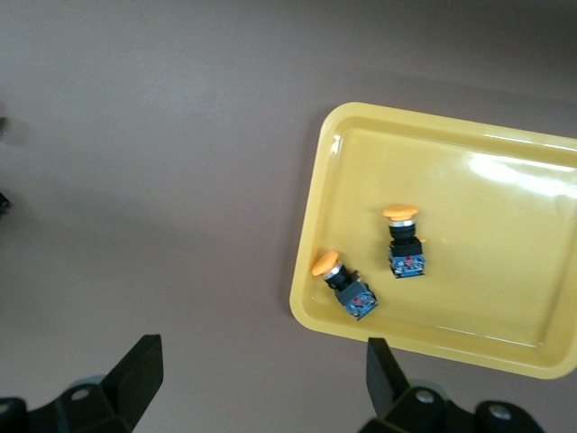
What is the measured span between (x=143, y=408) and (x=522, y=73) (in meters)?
0.453

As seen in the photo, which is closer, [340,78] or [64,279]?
[340,78]

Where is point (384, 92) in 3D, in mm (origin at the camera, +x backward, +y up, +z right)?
(-392, 142, 106)

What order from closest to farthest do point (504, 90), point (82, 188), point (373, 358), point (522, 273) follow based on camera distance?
point (373, 358) < point (504, 90) < point (522, 273) < point (82, 188)

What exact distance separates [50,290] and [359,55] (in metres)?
0.505

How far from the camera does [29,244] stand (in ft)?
1.545

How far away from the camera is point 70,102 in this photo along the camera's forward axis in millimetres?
435

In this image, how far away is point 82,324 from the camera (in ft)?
1.576

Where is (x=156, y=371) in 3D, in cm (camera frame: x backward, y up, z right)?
(-14.4, -6.4, -5.6)

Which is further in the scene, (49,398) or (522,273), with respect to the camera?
(49,398)

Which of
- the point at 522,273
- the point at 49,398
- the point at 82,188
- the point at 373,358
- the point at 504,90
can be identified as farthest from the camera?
the point at 49,398

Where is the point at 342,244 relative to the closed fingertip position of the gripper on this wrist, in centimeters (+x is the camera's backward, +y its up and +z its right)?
(-25.9, 2.8, 7.3)

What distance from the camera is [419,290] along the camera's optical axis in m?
0.421

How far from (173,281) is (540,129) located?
0.471 m

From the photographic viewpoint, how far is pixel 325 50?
0.392 m

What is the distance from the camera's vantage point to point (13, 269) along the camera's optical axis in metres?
0.479

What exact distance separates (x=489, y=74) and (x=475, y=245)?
7.53 inches

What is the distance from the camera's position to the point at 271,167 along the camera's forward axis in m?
0.419

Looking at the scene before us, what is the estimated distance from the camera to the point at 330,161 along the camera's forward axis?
1.287 ft

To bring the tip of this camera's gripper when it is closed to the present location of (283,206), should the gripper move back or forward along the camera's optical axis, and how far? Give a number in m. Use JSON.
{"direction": "forward", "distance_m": 0.261}

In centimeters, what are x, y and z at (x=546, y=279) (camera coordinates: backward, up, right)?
(-40.3, -7.1, 29.8)

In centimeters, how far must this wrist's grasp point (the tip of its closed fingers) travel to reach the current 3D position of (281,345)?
30.7

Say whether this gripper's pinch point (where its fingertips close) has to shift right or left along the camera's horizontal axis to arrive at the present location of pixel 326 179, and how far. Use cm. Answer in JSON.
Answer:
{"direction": "right", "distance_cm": 5.2}

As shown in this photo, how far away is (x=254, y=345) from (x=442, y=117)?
0.354m

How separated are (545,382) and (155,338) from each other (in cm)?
48.2

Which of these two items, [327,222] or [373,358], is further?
[327,222]

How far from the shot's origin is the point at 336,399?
454 mm
